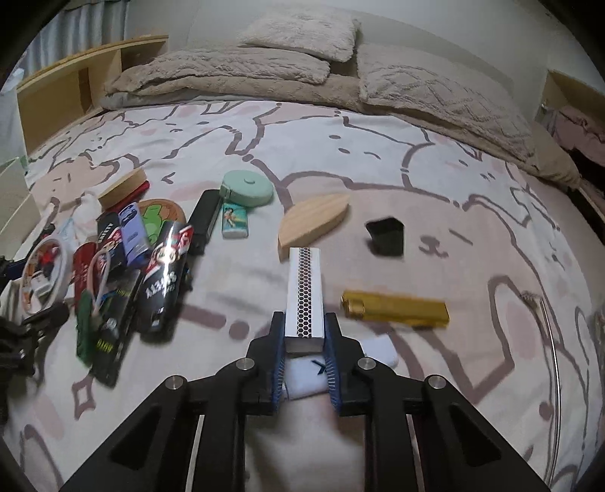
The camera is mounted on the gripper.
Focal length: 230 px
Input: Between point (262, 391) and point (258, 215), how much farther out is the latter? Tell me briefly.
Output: That's about 0.134 metres.
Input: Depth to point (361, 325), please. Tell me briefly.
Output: About 0.139 metres from the camera.
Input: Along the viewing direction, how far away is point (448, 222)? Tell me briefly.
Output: I'd estimate 0.227 metres.
